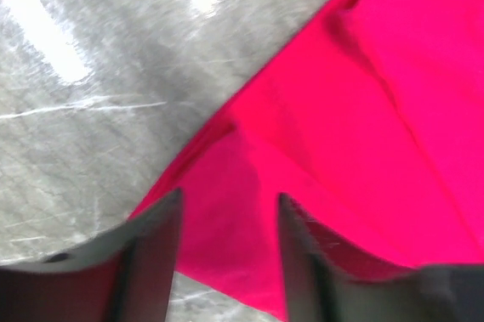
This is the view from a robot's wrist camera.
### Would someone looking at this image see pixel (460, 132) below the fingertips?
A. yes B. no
B

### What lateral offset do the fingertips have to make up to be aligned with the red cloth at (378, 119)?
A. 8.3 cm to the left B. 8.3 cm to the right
B

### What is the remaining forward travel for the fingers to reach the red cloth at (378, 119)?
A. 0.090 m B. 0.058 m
B

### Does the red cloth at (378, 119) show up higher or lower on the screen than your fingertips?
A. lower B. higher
B

